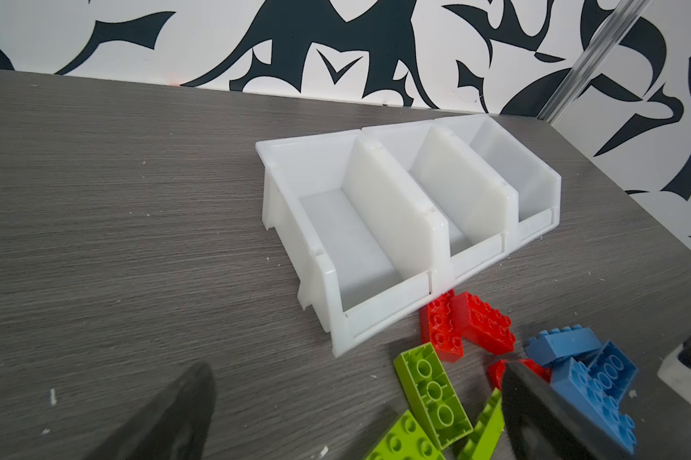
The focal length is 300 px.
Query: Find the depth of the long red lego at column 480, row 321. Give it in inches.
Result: 10.9 inches
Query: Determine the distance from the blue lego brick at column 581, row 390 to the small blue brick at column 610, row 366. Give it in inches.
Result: 2.2 inches
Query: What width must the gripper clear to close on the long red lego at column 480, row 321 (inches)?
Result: 1.5 inches
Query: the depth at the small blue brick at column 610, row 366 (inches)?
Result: 11.2 inches
